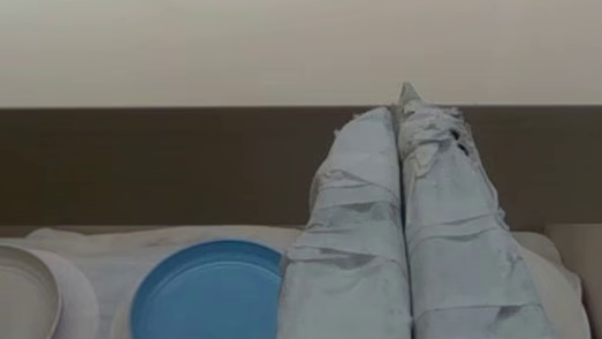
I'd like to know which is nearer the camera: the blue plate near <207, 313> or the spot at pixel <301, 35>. The spot at pixel <301, 35>
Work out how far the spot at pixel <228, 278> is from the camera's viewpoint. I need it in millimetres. 817 mm
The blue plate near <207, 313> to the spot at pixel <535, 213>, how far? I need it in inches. 17.6 in
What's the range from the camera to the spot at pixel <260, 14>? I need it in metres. 0.457 m
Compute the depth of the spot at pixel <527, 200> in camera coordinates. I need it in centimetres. 42.8 cm
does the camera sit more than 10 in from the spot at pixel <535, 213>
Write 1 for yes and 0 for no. 1
